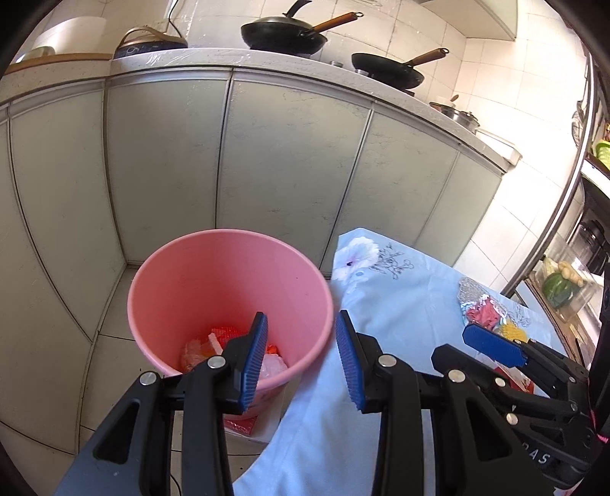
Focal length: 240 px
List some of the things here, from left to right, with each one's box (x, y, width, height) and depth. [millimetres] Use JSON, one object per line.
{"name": "pink plastic bucket", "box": [127, 229, 206, 189], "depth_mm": 316}
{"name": "white plastic bag", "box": [259, 354, 28, 26], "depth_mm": 338}
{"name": "black frying pan", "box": [352, 48, 97, 42], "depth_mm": 618}
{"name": "metal cooking pot", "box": [429, 102, 51, 32], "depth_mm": 649}
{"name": "crumpled pink silver wrapper", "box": [458, 277, 50, 55], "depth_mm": 320}

